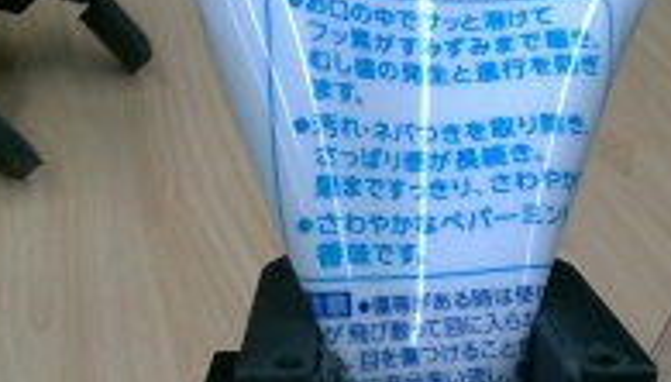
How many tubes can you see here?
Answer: One
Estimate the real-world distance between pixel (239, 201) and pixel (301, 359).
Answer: 27.5 centimeters
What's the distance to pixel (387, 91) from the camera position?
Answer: 8.1 centimeters
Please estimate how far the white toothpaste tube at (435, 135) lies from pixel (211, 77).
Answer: 34.3 centimeters
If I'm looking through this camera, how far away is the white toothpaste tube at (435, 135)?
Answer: 8.2 centimeters
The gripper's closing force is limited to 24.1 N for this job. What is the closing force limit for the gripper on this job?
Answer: 24.1 N
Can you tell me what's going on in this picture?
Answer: A white tube printed with blue Japanese text sits between two black gripper fingers above a light wood-look surface.
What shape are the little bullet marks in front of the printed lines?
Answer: Round dots
